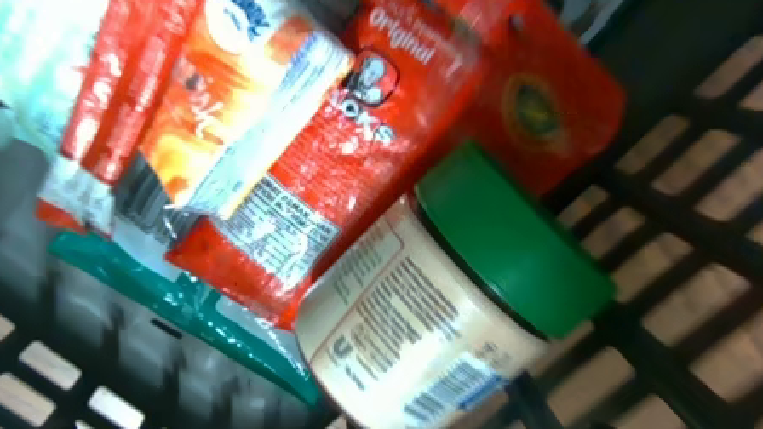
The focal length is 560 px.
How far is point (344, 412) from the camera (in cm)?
17.1
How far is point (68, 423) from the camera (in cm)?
22.9
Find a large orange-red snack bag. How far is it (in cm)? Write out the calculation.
Location: (355, 159)
Edge pixels: (231, 297), (446, 18)
Size in pixels = √((446 - 231)² + (297 - 18)²) = 352 px
Real size ≈ 12.8 cm
Distance from the camera = focal length × real size / size in pixels = 560 × 12.8 / 352 = 20.4 cm
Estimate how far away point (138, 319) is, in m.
0.260
